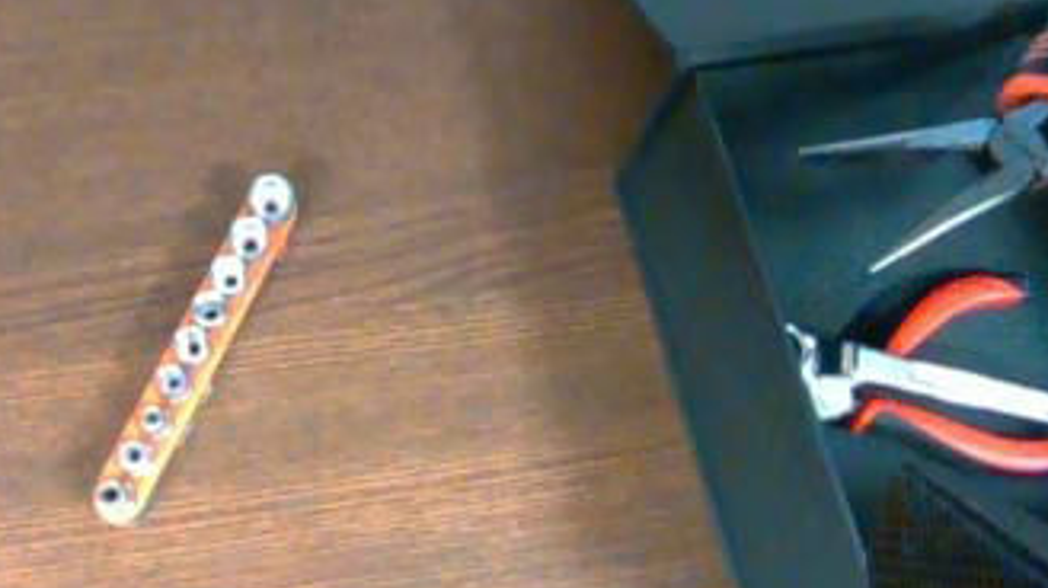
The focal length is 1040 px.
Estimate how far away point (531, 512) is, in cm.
33.1
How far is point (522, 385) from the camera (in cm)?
34.8
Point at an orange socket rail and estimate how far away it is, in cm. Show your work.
Pixel: (257, 234)
Opposite edges: (106, 522), (287, 183)
Apparent size = √((287 - 106)² + (522 - 183)²) = 384 px
Physical size ≈ 11.9 cm
Depth = focal length × physical size / apparent size = 1040 × 11.9 / 384 = 32.2 cm
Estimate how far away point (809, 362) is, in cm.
34.9
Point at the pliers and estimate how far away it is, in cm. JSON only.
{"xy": [848, 365], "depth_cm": 34.3}
